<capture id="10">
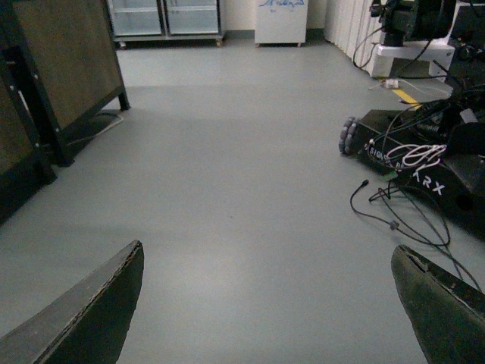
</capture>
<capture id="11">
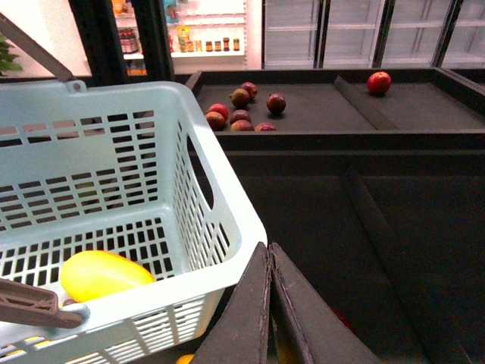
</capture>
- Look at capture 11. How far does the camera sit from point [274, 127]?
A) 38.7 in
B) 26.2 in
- A)
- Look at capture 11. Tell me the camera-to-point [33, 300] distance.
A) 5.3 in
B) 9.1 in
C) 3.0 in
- A)
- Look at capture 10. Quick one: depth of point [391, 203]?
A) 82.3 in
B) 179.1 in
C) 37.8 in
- C)
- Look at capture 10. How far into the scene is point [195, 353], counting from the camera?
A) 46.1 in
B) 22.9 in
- B)
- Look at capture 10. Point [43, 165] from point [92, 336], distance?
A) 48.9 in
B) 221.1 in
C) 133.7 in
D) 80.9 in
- A)
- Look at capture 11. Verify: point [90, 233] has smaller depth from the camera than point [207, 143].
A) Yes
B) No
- B)
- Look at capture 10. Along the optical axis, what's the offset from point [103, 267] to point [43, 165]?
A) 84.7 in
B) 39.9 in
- B)
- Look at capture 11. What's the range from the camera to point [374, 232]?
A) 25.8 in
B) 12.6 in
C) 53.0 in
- A)
